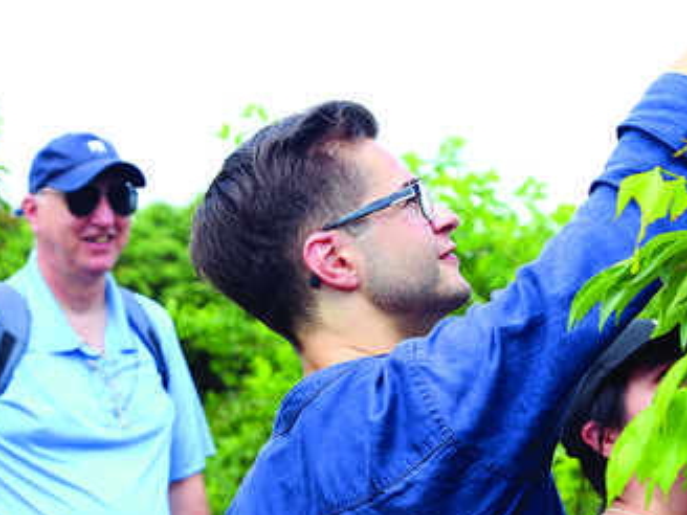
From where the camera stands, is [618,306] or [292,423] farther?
[292,423]

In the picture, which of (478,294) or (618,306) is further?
(478,294)

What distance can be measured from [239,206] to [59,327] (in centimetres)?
181

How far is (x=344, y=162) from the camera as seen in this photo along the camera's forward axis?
1.91 metres

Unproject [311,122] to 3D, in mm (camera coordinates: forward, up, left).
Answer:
(1969, 205, 49)

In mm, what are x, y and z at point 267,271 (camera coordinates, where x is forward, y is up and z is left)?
(1916, -20, 112)

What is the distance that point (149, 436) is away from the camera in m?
3.64

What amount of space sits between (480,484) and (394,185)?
1.90 ft

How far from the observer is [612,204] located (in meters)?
1.44

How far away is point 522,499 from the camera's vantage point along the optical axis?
1.51 m

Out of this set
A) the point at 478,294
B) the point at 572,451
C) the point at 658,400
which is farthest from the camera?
the point at 478,294

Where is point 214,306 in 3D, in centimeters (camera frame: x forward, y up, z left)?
(637, -24, 63)

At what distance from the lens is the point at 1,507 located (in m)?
3.39

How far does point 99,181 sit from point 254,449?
1719mm

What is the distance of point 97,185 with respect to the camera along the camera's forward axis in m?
3.80

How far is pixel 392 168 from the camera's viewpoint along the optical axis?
1.93 meters

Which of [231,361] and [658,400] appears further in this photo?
[231,361]

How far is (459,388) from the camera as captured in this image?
144 centimetres

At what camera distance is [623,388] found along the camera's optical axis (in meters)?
2.20

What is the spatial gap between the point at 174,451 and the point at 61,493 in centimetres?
49

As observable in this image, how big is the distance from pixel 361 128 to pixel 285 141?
142 millimetres

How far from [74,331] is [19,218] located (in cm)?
647

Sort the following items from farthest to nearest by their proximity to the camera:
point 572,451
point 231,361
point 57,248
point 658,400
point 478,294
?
point 231,361, point 478,294, point 57,248, point 572,451, point 658,400
